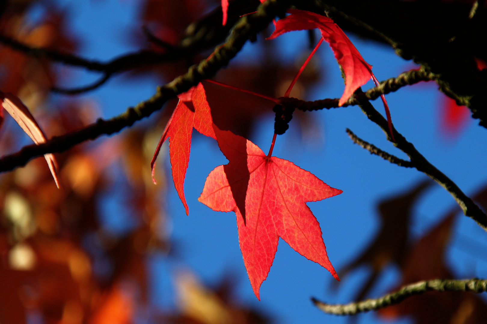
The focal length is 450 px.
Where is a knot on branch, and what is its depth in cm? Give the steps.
Pixel: (282, 117)
Edge pixels: (278, 134), (285, 104)
Size in pixels = sqrt((285 - 278)**2 + (134 - 104)**2) = 31 px
Real size ~ 1.6 cm
Depth = focal length * real size / size in pixels = 450 * 1.6 / 31 = 23.2 cm
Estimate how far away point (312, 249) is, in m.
0.225
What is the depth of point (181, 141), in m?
0.231
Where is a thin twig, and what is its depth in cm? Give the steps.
Pixel: (379, 151)
Edge pixels: (347, 132), (413, 167)
Size in pixels = sqrt((413 - 347)**2 + (167 - 132)**2) = 75 px
Real size ~ 4.1 cm
Depth = focal length * real size / size in pixels = 450 * 4.1 / 75 = 24.6 cm
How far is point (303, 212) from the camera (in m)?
0.234
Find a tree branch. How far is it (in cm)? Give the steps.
Pixel: (366, 95)
Edge pixels: (280, 103), (434, 75)
Size in pixels = sqrt((434 - 280)**2 + (103 - 75)**2) = 157 px
Real size ~ 6.9 cm
Depth = focal length * real size / size in pixels = 450 * 6.9 / 157 = 19.8 cm
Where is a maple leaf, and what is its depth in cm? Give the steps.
Pixel: (267, 204)
Edge pixels: (214, 128), (337, 278)
Size in pixels = sqrt((337 - 214)**2 + (278 - 128)**2) = 194 px
Real size ~ 10.1 cm
Depth = focal length * real size / size in pixels = 450 * 10.1 / 194 = 23.4 cm
